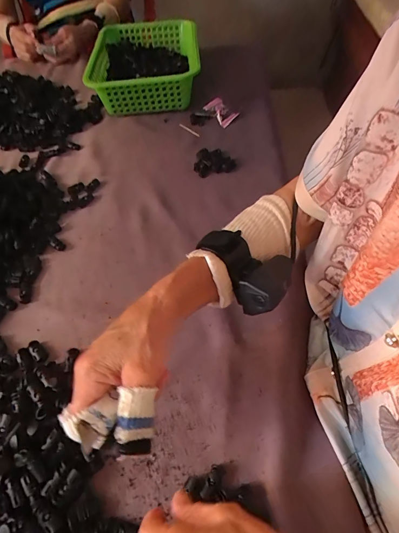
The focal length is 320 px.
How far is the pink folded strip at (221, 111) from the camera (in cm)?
63.4
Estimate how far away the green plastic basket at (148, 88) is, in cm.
70.5
